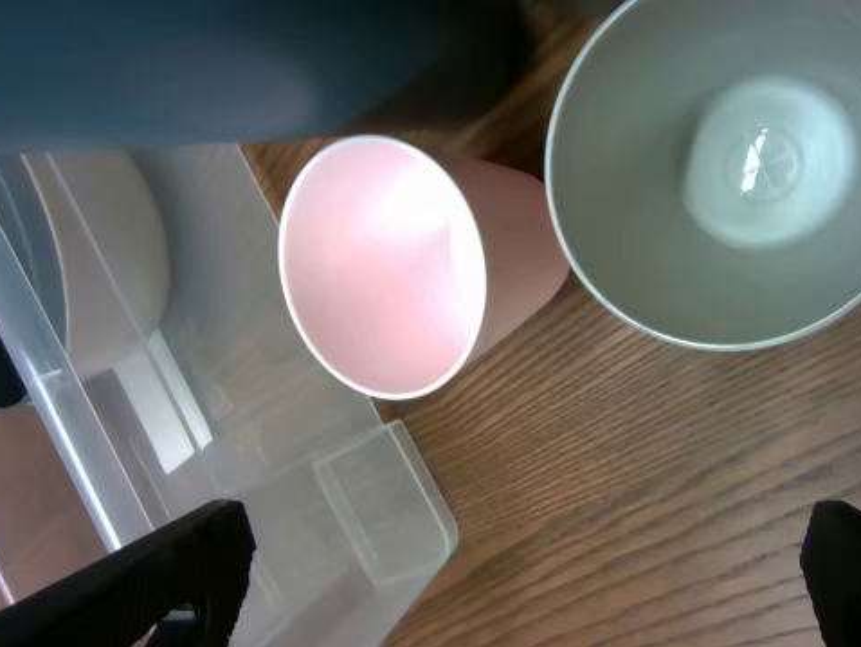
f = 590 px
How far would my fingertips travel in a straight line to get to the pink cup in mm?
140 millimeters.

